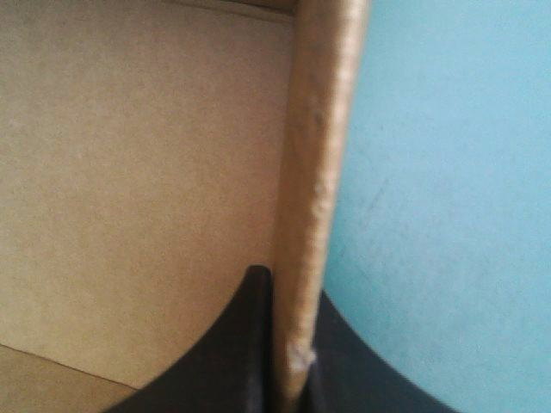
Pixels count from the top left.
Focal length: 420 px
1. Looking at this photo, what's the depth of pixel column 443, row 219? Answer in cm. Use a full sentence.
The distance between the lens and pixel column 443, row 219 is 26.6 cm.
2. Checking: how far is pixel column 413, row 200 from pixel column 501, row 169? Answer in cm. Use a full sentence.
The direct distance between pixel column 413, row 200 and pixel column 501, row 169 works out to 5.3 cm.
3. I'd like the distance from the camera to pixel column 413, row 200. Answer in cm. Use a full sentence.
Pixel column 413, row 200 appears at a camera distance of 26.5 cm.
